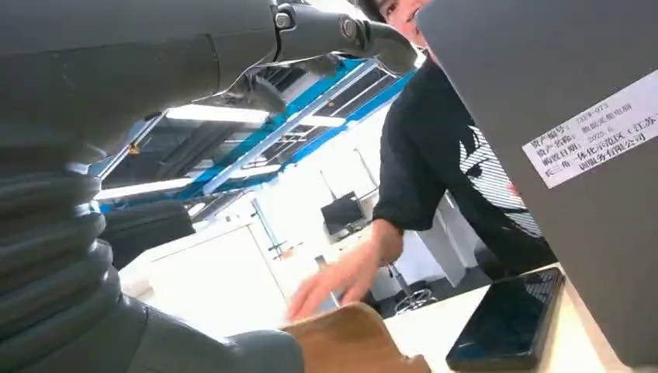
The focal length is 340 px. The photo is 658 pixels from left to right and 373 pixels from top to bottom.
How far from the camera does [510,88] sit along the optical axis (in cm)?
17.9

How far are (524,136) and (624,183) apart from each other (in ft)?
0.18

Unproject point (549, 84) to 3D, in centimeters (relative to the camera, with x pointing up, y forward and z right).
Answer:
(5.6, 17.2, 11.1)

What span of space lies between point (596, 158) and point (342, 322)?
0.16m

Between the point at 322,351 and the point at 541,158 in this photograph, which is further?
the point at 541,158

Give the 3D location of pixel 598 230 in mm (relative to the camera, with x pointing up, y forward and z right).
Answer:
(-22, 189, 149)

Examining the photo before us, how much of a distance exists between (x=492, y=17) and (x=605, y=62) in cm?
5.8

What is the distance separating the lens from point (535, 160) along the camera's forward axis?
18.8 centimetres

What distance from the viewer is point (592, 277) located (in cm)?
19.9

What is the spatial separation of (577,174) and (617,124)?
0.03 m

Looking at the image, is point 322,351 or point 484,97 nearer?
point 322,351

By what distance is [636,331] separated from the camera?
0.655 feet

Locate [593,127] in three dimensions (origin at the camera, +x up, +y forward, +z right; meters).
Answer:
(0.034, 0.173, 0.134)

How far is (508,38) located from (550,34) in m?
0.02

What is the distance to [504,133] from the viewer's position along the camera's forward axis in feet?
0.62

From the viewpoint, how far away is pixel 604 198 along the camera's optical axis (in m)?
0.18

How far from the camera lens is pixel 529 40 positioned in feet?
0.55

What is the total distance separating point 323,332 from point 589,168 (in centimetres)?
16.5

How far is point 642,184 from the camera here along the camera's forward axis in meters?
0.17

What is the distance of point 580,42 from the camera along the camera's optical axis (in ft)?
0.53
